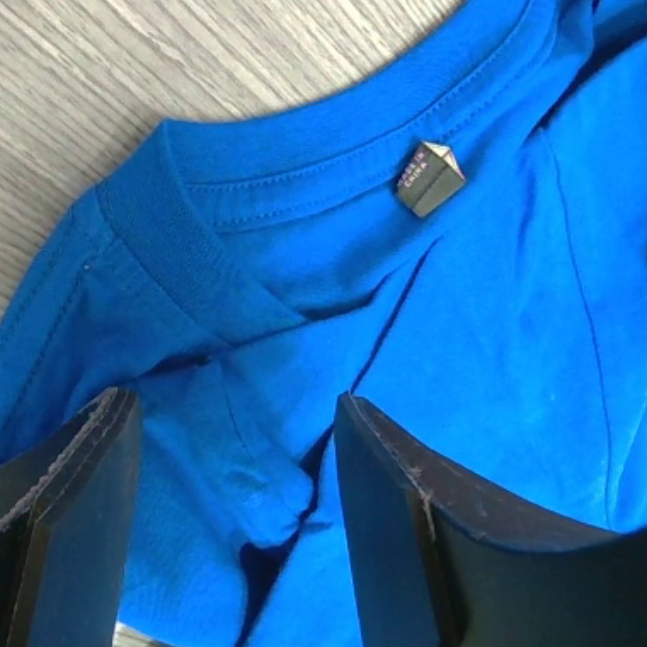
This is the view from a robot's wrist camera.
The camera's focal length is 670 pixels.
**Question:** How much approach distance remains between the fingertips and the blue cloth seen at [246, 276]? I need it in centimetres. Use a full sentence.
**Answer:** Along where the gripper points, the separation between its tips and the blue cloth seen at [246, 276] is 2.5 centimetres.

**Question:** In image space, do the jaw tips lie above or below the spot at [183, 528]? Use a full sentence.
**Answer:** In the image, the jaw tips are above the spot at [183, 528].

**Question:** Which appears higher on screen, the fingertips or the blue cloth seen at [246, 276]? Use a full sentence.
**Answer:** The blue cloth seen at [246, 276] is higher in the photo.

